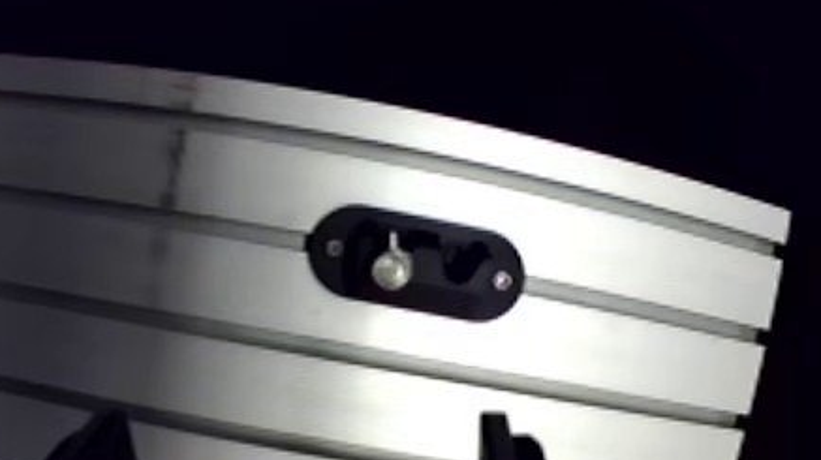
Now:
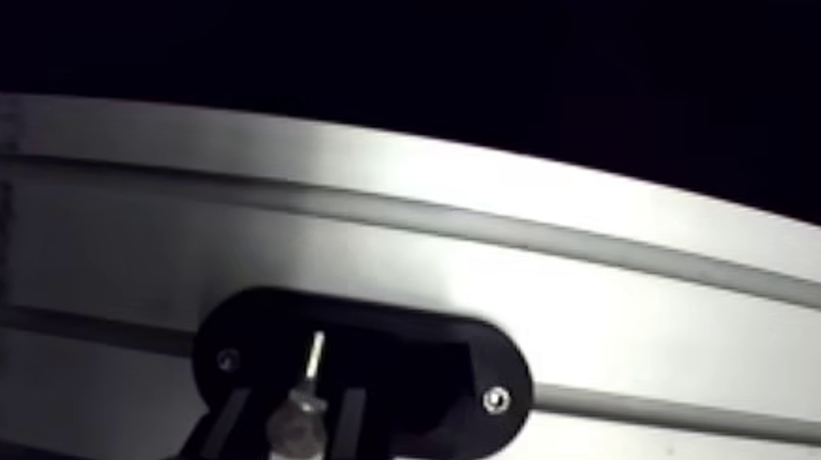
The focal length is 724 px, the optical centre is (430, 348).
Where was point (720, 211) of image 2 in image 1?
[645, 173]
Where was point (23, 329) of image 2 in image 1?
[184, 229]
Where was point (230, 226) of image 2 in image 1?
[339, 166]
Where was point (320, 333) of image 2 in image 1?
[394, 231]
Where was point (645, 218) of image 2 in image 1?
[597, 175]
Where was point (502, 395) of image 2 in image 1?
[506, 277]
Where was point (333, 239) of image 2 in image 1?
[404, 178]
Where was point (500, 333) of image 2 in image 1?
[506, 241]
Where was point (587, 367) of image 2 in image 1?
[560, 267]
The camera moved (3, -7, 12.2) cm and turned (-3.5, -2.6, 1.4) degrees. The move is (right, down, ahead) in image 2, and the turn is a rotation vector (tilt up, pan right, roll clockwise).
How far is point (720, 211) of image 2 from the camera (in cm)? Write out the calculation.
Same point in image 1: (645, 173)
Lens distortion: too large to triangulate
Estimated depth ≈ 22.0 cm
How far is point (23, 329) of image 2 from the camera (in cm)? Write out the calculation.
Same point in image 1: (184, 229)
Lens distortion: too large to triangulate
Estimated depth ≈ 21.4 cm
